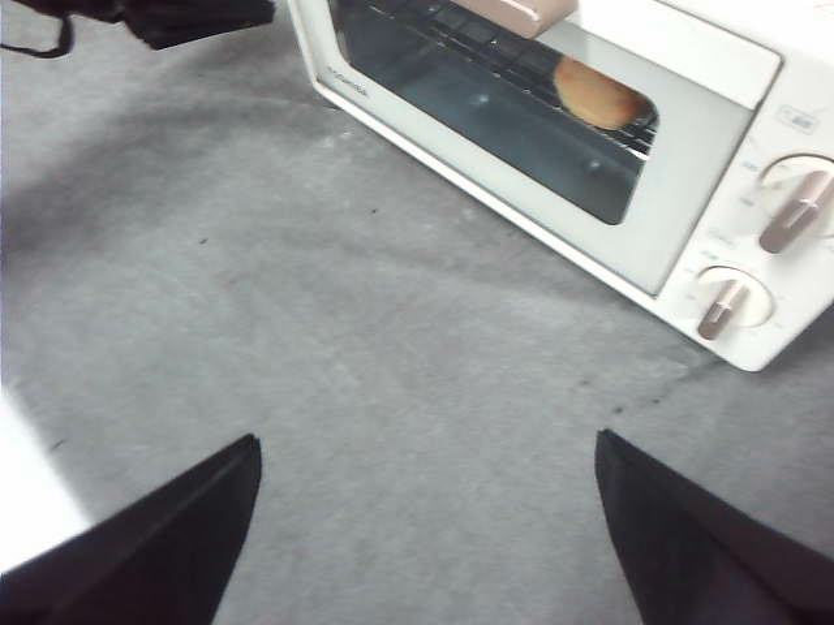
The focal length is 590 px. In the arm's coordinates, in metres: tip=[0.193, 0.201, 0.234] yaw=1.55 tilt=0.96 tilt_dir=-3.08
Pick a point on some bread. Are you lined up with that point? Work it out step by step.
Bread: at (601, 100)
Spot straight below the gripper: (469, 598)
Gap right in the picture: about 0.080 m
Gap up in the picture: about 0.216 m
Picture right, in the arm's axes = (cos(yaw), sin(yaw)) = (cos(1.55), sin(1.55)) = (0.021, 1.000)
Picture up, in the arm's axes = (-sin(yaw), cos(yaw)) = (-1.000, 0.021)
Move = gap right * picture right + gap up * picture up = 0.080 * (0.021, 1.000) + 0.216 * (-1.000, 0.021) = (-0.214, 0.085) m
Target = tip + move = (0.193, 0.201) + (-0.214, 0.085) = (-0.021, 0.286) m
Distance to move = sqrt((-0.214)^2 + 0.085^2) = 0.230 m
Lined up (within 0.02 m)? 0.230 >= 0.02, so no
